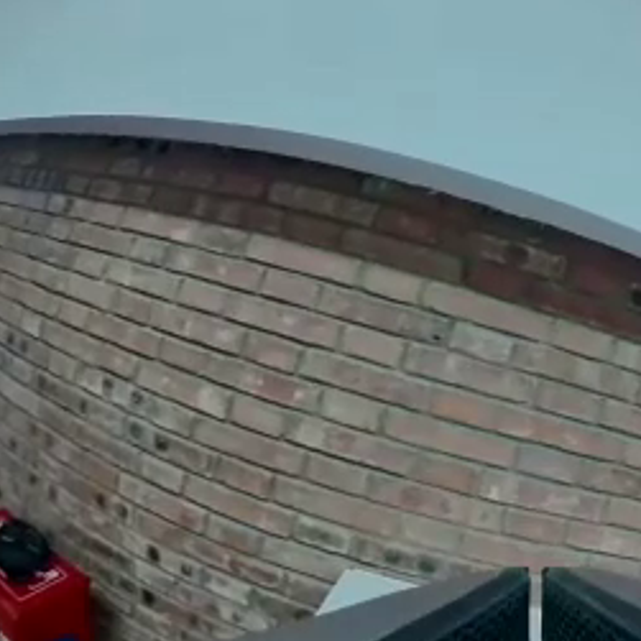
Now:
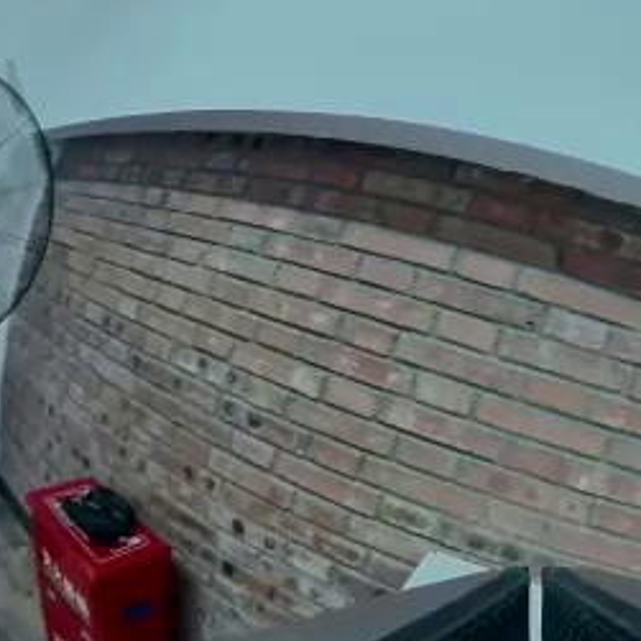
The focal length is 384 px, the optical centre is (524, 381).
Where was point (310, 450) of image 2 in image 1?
[219, 472]
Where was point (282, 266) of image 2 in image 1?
[185, 281]
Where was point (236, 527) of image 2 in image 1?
[151, 554]
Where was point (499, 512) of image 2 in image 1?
[413, 525]
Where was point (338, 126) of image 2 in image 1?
[243, 135]
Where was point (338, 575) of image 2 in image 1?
[257, 598]
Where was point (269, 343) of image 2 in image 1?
[174, 362]
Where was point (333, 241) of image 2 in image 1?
[237, 254]
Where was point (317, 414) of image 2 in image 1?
[225, 435]
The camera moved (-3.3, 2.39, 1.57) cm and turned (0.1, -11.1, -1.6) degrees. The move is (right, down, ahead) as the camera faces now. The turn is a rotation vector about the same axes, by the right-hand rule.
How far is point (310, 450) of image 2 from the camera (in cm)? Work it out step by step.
Same point in image 1: (219, 472)
Lens distortion: too large to triangulate
Depth: about 68.3 cm
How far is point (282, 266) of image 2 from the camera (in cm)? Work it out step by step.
Same point in image 1: (185, 281)
Lens distortion: too large to triangulate
Depth: about 69.6 cm
